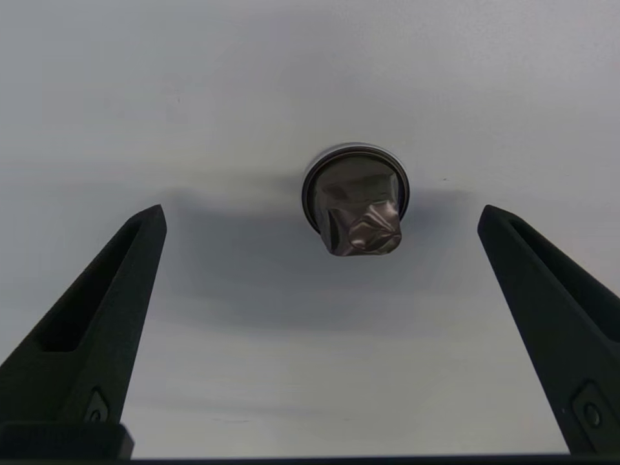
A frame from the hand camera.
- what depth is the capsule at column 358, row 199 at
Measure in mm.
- About 115 mm
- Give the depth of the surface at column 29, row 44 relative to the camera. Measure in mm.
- About 123 mm
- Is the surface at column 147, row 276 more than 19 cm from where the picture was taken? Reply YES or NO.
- NO
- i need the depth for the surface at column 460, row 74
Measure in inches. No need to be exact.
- About 5 in
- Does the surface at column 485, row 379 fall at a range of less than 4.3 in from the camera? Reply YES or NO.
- NO
